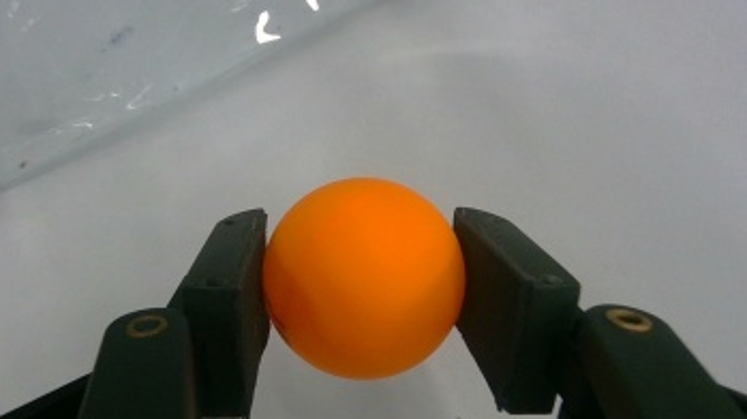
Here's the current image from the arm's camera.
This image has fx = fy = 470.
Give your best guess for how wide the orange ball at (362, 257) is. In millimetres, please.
40mm
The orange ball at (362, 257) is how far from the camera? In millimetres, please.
87mm
